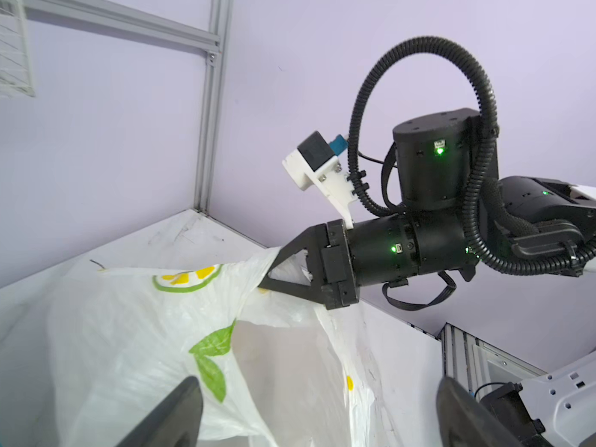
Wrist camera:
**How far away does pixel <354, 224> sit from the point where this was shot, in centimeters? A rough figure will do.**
26 centimeters.

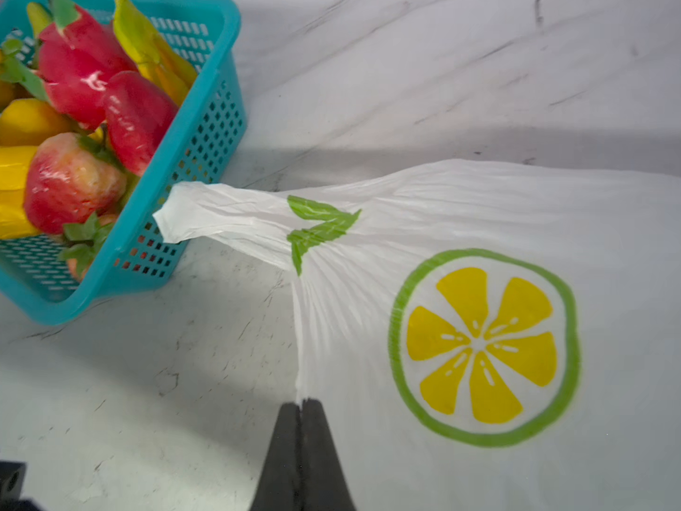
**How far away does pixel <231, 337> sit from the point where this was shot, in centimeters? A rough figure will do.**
27 centimeters.

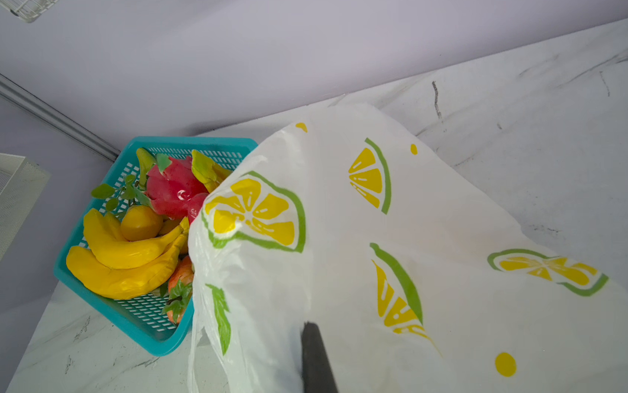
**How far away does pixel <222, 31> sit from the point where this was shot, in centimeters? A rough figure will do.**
40 centimeters.

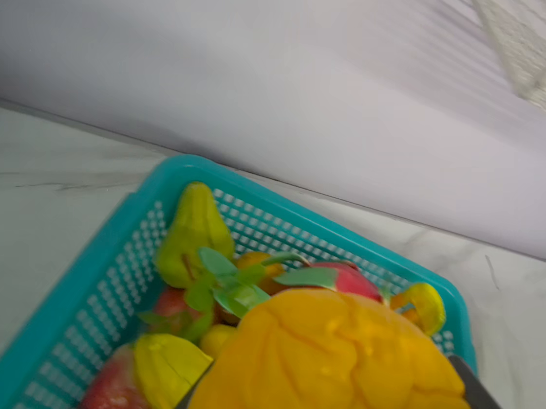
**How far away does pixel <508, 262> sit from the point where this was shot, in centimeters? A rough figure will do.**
58 centimeters.

